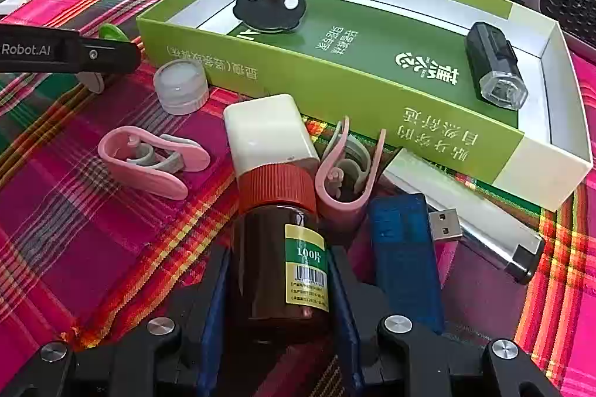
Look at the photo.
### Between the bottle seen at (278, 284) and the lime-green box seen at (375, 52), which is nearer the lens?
bottle

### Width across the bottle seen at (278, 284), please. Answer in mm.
27

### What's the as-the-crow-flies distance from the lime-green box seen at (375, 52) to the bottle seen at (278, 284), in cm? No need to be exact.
16

